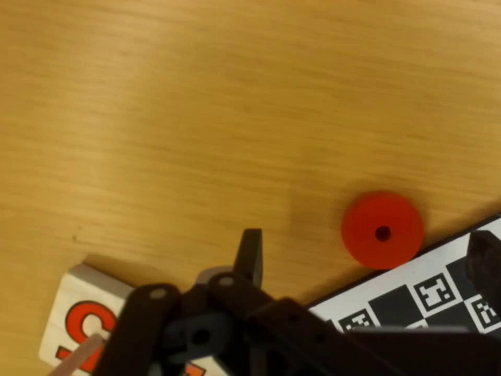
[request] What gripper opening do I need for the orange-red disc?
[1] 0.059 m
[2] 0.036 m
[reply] [2]
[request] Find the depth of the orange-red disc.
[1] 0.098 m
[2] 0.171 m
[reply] [2]
